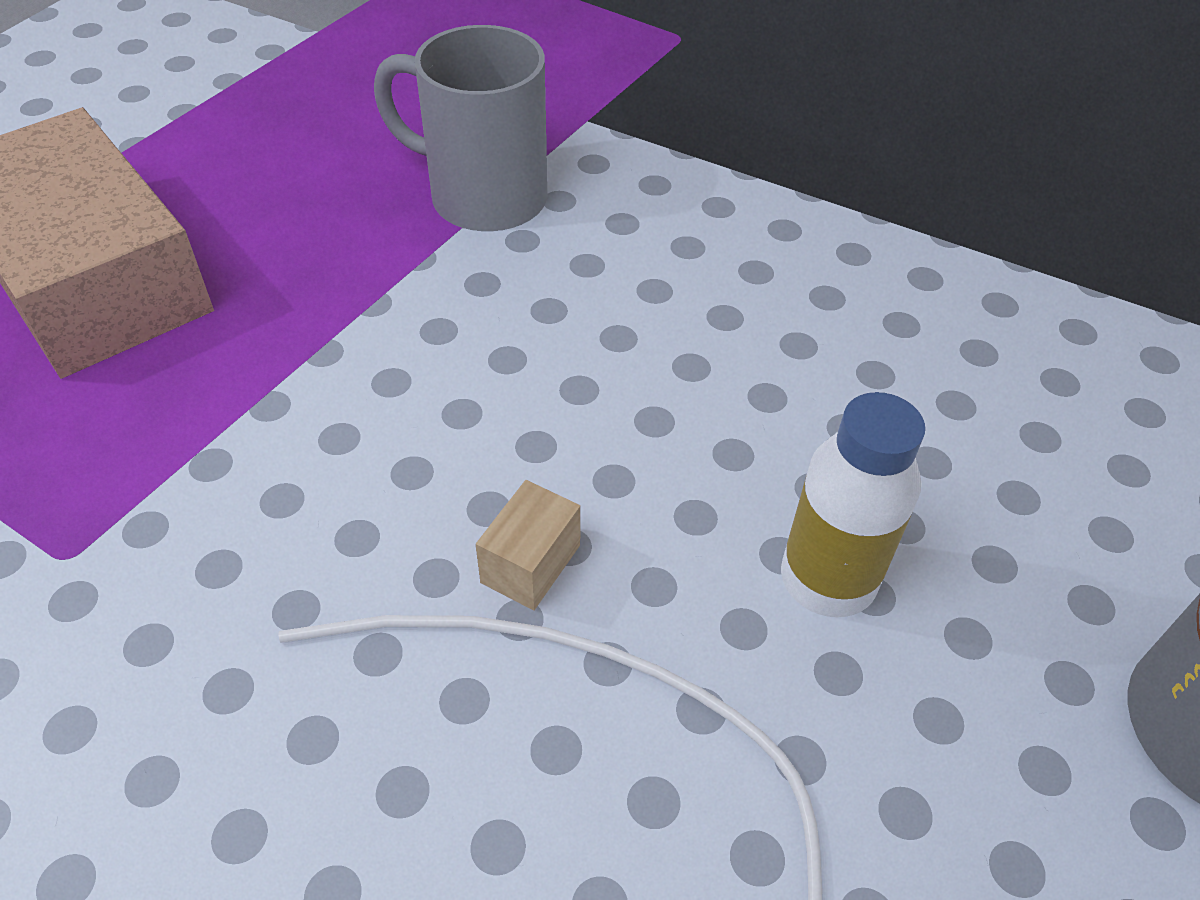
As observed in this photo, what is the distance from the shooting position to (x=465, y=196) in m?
0.59

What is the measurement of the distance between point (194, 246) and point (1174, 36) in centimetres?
70.6

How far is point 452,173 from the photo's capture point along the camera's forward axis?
0.58 m

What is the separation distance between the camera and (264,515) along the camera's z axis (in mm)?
479

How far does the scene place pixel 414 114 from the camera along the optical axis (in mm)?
684

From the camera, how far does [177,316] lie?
549 mm

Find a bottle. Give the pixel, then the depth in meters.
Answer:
[854, 506], 0.394 meters

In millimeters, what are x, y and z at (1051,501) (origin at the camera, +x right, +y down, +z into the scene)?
(214, 24, 494)

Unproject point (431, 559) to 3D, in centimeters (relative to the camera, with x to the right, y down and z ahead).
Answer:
(-7.5, 4.9, 46.6)

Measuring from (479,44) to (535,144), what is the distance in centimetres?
6.7

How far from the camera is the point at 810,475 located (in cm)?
40.9

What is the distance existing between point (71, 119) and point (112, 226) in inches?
4.08

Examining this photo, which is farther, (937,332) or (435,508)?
(937,332)

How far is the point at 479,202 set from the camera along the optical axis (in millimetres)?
594

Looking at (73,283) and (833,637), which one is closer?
(833,637)

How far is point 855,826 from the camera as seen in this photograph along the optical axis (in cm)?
39.4

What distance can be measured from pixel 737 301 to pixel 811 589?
196 mm

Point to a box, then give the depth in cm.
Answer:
(89,245), 51.0 cm

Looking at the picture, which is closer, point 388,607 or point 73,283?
point 388,607
